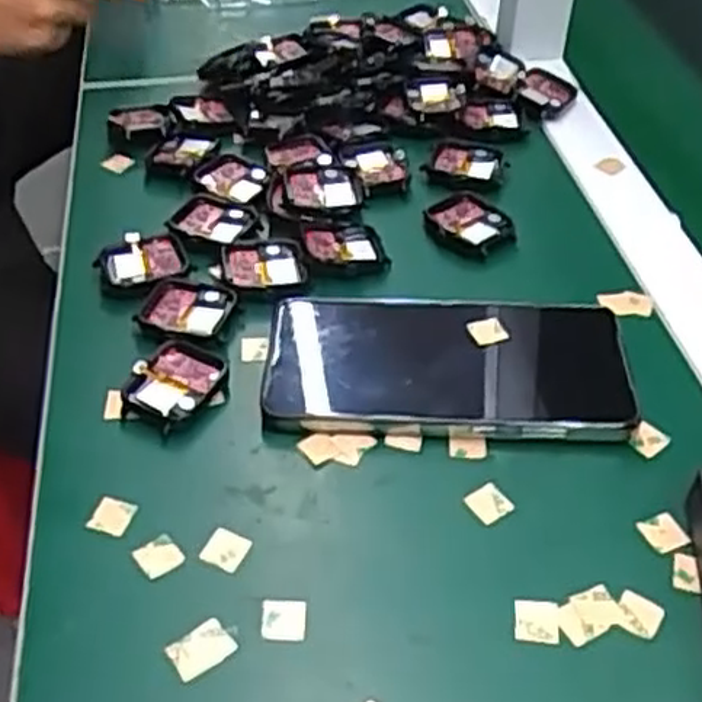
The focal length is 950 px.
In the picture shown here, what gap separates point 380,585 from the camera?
1.213 ft

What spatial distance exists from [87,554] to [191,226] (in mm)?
201

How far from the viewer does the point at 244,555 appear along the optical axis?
379mm

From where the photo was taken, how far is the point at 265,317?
0.475 metres

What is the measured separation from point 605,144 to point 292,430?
0.965 feet

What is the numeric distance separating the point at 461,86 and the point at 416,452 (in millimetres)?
288

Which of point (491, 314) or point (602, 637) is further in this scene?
point (491, 314)

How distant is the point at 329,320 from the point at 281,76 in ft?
0.690

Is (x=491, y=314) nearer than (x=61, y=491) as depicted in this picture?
No

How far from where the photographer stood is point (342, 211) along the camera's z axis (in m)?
0.518

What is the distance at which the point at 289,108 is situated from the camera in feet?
1.950

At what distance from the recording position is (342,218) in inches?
20.32

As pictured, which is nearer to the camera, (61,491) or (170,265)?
(61,491)

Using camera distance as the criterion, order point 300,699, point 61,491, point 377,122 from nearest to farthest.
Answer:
point 300,699 → point 61,491 → point 377,122

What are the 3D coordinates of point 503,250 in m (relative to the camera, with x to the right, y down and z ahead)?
(0.082, -0.054, 0.512)

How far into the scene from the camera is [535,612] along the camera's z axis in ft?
1.186

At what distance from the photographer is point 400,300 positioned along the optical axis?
1.550 feet

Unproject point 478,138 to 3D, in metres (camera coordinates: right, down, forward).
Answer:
(0.079, -0.131, 0.583)

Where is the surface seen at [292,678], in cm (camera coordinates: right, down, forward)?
(-2.0, 11.3, 34.5)

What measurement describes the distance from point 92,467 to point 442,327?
0.172 meters

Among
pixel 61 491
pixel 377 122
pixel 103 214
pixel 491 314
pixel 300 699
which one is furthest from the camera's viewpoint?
pixel 377 122

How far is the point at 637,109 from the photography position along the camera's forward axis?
2.539 feet

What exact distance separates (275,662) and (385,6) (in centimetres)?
54.1
